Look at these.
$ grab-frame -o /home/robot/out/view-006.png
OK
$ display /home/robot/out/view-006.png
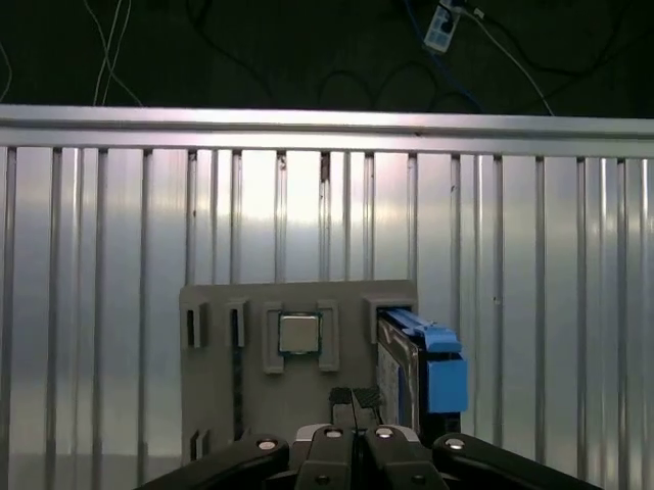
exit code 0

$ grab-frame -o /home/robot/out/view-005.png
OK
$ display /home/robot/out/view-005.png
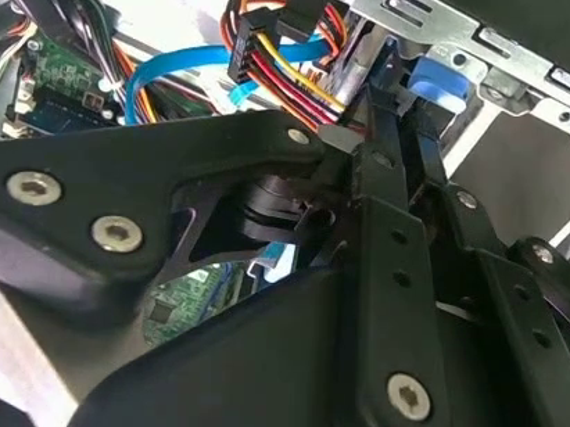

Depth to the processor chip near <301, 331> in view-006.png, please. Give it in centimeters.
34
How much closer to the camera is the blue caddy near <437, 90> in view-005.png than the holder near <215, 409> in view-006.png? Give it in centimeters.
20
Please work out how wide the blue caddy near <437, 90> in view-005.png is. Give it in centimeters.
1
